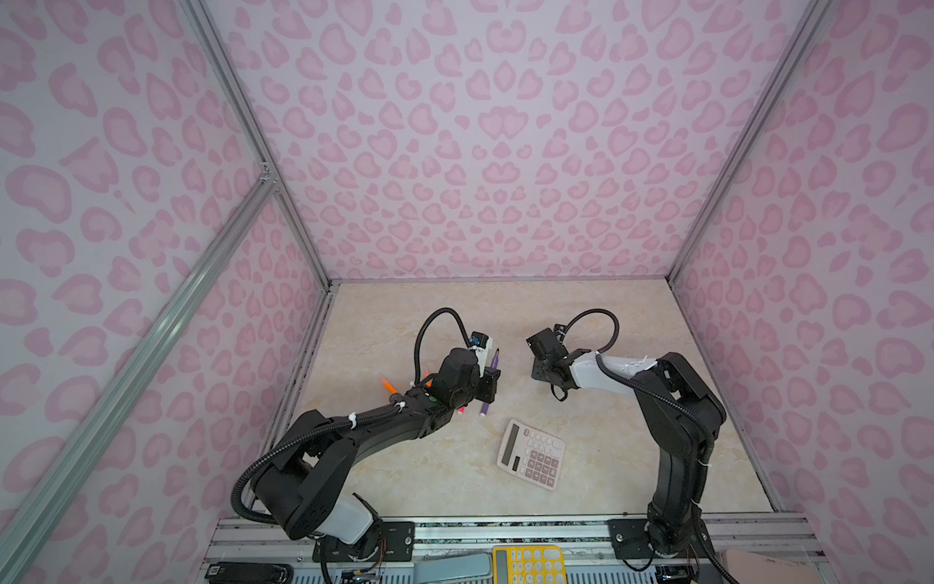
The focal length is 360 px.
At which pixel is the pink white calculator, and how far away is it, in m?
(534, 455), 0.844 m
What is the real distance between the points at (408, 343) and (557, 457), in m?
0.514
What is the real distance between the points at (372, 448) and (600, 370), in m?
0.399
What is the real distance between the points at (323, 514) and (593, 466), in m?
0.614
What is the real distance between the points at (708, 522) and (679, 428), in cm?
44.7
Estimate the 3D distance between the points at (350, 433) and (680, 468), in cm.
49.4
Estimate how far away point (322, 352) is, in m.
1.062
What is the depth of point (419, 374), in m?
0.705
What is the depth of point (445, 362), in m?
0.673
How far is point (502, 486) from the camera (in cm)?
82.1
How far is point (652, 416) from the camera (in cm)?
53.7
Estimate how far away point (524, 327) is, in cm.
110.9
